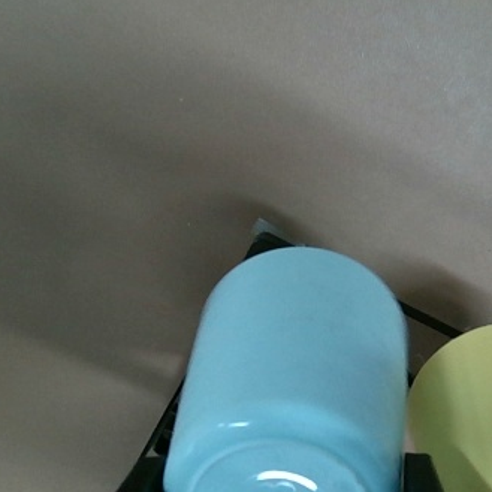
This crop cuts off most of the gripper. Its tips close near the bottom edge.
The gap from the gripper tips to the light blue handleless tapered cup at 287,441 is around 4.1 cm.
